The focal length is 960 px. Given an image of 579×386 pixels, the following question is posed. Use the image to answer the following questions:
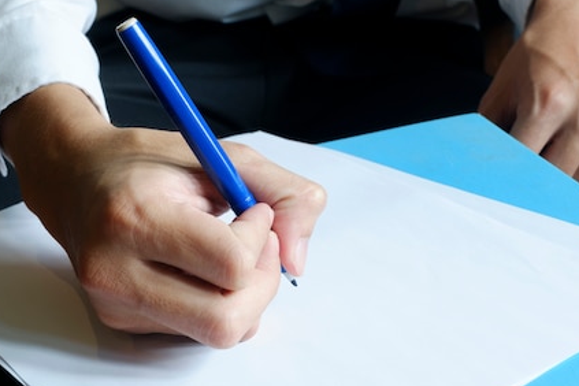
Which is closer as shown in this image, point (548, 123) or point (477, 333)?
point (477, 333)

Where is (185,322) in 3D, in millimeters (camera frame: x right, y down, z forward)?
(-45, 56, 421)

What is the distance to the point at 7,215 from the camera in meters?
0.56

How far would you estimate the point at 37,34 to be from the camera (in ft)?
1.99

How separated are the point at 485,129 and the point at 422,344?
0.25 meters

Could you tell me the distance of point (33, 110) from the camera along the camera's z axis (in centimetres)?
57

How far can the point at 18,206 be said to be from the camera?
1.90ft

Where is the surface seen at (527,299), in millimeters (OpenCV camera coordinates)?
(116, 51, 470)

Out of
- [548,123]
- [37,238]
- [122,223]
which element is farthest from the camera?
[548,123]

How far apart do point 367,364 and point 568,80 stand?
36 centimetres

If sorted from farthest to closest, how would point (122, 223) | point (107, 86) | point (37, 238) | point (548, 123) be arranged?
point (107, 86)
point (548, 123)
point (37, 238)
point (122, 223)

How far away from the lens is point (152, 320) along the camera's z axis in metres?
0.43

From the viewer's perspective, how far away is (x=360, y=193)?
56 cm

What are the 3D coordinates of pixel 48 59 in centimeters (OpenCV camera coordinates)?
(-15, -8, 59)

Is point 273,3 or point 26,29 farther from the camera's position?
point 273,3

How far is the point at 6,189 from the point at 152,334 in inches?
12.2

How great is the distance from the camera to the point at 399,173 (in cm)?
59

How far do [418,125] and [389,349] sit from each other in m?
0.26

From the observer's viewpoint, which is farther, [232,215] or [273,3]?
[273,3]

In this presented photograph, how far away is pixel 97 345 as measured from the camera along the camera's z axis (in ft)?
1.46

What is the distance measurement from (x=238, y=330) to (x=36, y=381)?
0.30ft

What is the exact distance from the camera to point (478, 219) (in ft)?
1.76

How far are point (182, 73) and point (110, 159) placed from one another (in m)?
0.43
